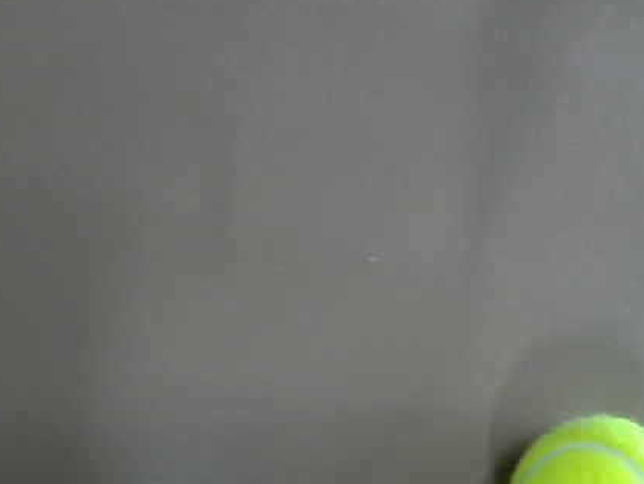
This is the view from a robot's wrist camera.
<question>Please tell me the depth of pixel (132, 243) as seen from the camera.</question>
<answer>24.8 centimetres</answer>
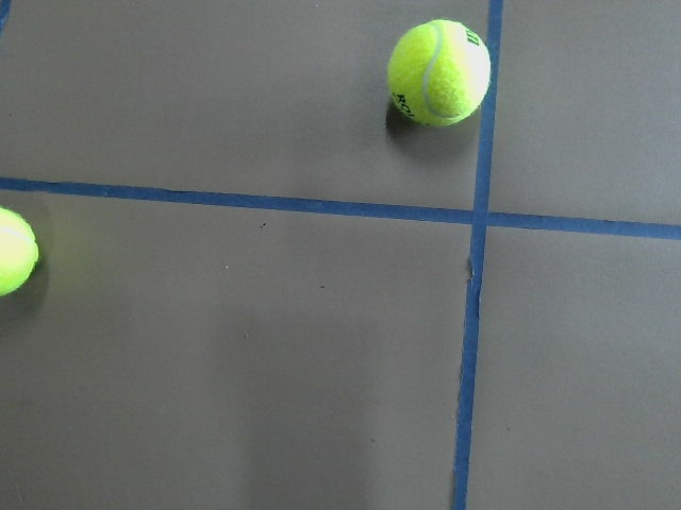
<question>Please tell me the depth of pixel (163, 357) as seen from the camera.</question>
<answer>37.2 centimetres</answer>
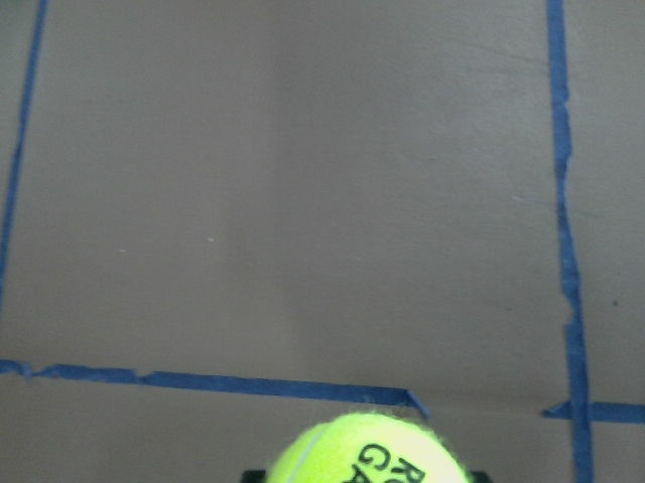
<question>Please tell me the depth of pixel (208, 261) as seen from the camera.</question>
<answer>31.9 centimetres</answer>
